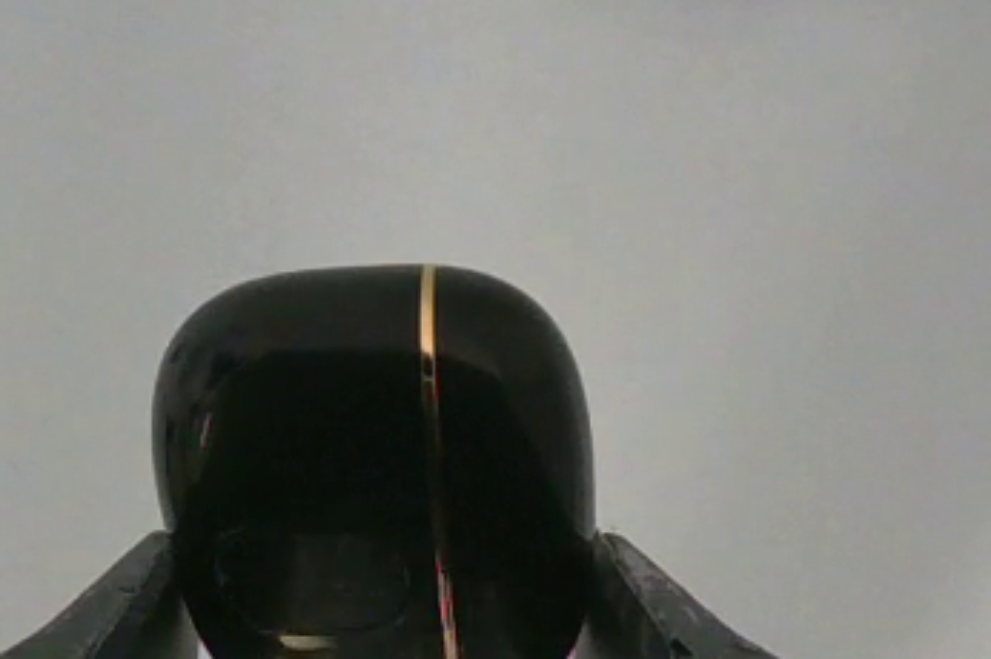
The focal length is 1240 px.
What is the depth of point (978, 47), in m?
0.234
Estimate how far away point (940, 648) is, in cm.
25.4
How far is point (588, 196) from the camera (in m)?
0.240
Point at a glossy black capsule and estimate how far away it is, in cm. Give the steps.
Location: (370, 396)
Endpoints: (161, 491), (591, 491)
Apparent size = 591 - 161 = 430 px
Real size: about 4.4 cm
Depth = focal length * real size / apparent size = 1240 * 4.4 / 430 = 12.7 cm
